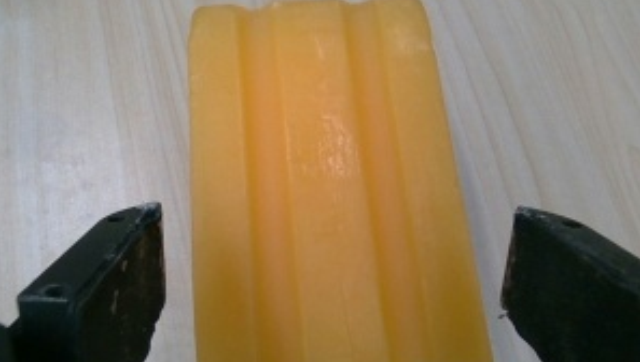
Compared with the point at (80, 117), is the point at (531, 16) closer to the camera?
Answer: no
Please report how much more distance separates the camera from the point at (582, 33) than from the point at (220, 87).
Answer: The camera's distance to the point at (582, 33) is greater than its distance to the point at (220, 87) by 12.3 cm.
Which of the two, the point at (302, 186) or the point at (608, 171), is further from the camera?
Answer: Of the point at (302, 186) and the point at (608, 171), the one farther from the camera is the point at (608, 171).
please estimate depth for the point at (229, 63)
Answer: The depth at the point at (229, 63) is 13.2 cm.
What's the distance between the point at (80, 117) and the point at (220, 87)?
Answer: The real-world distance between the point at (80, 117) and the point at (220, 87) is approximately 12.1 cm.
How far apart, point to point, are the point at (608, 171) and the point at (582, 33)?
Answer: As the crow flies, the point at (608, 171) to the point at (582, 33) is 7.5 cm.
